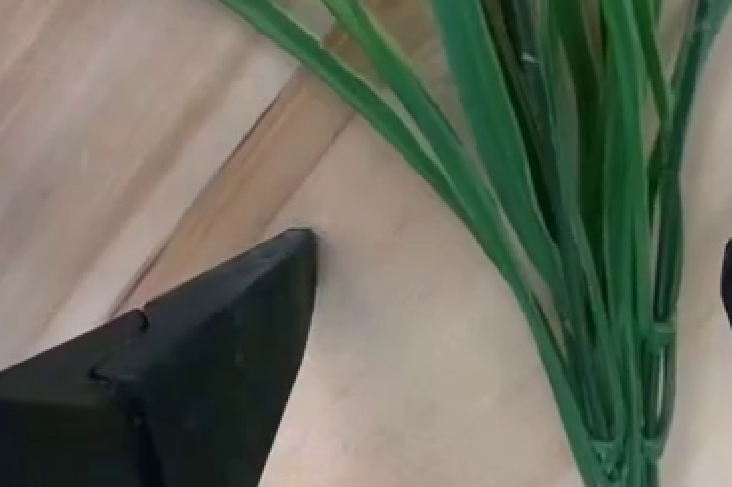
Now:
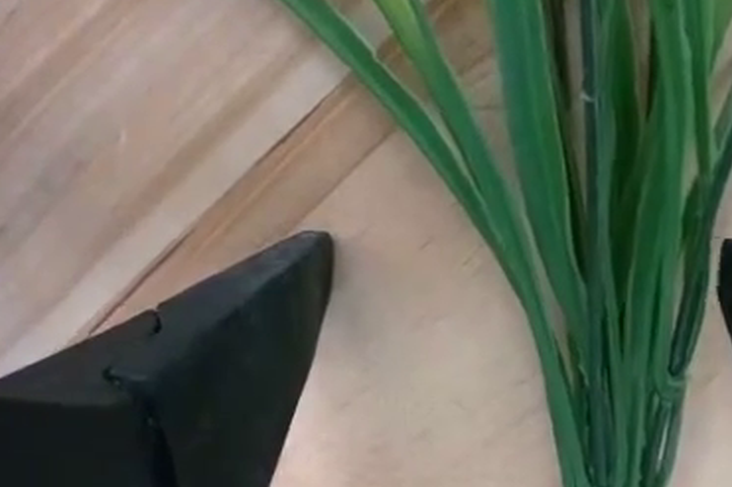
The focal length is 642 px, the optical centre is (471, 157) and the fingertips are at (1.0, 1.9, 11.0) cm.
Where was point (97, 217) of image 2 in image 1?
[72, 240]
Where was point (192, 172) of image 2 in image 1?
[156, 182]
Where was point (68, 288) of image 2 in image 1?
[53, 313]
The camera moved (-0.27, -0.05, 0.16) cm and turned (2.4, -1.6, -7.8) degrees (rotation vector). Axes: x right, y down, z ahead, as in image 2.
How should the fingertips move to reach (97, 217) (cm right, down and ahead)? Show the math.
Same point in image 1: (72, 240)
Lens distortion: small
With the camera's turn undone = (72, 240) rotated by (-2.4, 1.6, 7.8) degrees = (85, 213)
Shift in x = 85 − 97 = -12 px
Pixels from centre = 85 − 471 = -386 px
Depth = (focal length × move right − pixels from centre × move ahead) / shift = (642 × (-0.27) − (-386) × 0.16) / (-12) = (-173.34 − (-61.76)) / (-12) = -111.58 / (-12) = 9.3 cm
Right of the camera = (x − centre x) × depth / focal length = (97 − 471) × 9.3 / 642 = -5.4 cm
Down from the camera = (y − centre y) × depth / focal length = (217 − 157) × 9.3 / 642 = 0.9 cm
From the fingertips = (right, down, depth) − fingertips = (-5.4, 0.9, 9.3) − (1.0, 1.9, 11.0) = (-6.4, -1.0, -1.7) cm
Between the fingers? no
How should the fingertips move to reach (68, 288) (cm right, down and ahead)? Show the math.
Same point in image 1: (53, 313)
Lens distortion: small
With the camera's turn undone = (53, 313) rotated by (-2.4, 1.6, 7.8) degrees = (56, 282)
Shift in x = 56 − 68 = -12 px
Pixels from centre = 56 − 471 = -415 px
Depth = (focal length × move right − pixels from centre × move ahead) / shift = (642 × (-0.27) − (-415) × 0.16) / (-12) = (-173.34 − (-66.4)) / (-12) = -106.94 / (-12) = 8.9 cm
Right of the camera = (x − centre x) × depth / focal length = (68 − 471) × 8.9 / 642 = -5.6 cm
Down from the camera = (y − centre y) × depth / focal length = (288 − 157) × 8.9 / 642 = 1.8 cm
From the fingertips = (right, down, depth) − fingertips = (-5.6, 1.8, 8.9) − (1.0, 1.9, 11.0) = (-6.6, -0.1, -2.1) cm
Between the fingers? no
